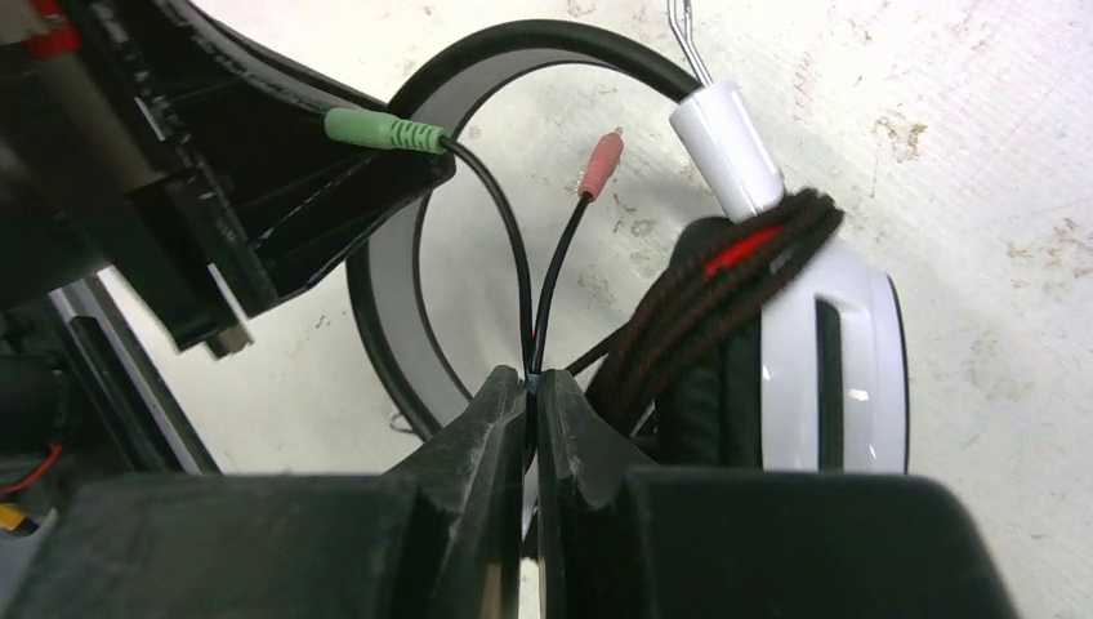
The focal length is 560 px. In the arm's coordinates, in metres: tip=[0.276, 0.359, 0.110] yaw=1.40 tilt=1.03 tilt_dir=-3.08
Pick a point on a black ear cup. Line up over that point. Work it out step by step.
Black ear cup: at (708, 406)
Going straight down, the gripper lands at: (615, 375)
Offset right in the picture ~ 0.047 m
Offset up in the picture ~ -0.006 m
Picture right, in the arm's axes = (cos(yaw), sin(yaw)) = (cos(1.40), sin(1.40)) = (0.170, 0.985)
Picture up, in the arm's axes = (-sin(yaw), cos(yaw)) = (-0.985, 0.170)
Move = offset right * picture right + offset up * picture up = 0.047 * (0.170, 0.985) + (-0.006) * (-0.985, 0.170) = (0.014, 0.045) m
New position = tip + move = (0.276, 0.359) + (0.014, 0.045) = (0.290, 0.404) m
Length of the move = sqrt(0.014**2 + 0.045**2) = 0.047 m
Lined up before the move (within 0.02 m)? 0.047 >= 0.02, so no
